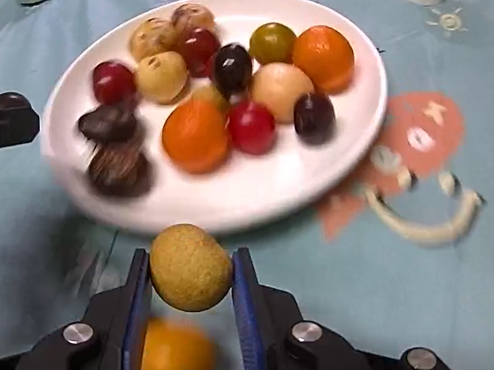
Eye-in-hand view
Q1. What's the small yellow fruit near (190, 267)'s width (centimetres)? A rough figure will do. Digits only.
A1. 3

Q2. Need depth of the small yellow fruit near (190, 267) from the camera. Measure in centimetres. A rough figure will do. Digits only.
A2. 11

Q3. What's the spatial distance between the teal patterned cloth near (0, 255) and the white oval plate near (252, 191) (centimetres)? A rough figure will do. Digits only.
A3. 19

Q4. I'd like the distance from the camera to the teal patterned cloth. Measure in centimetres. A rough figure will do. Digits only.
A4. 25

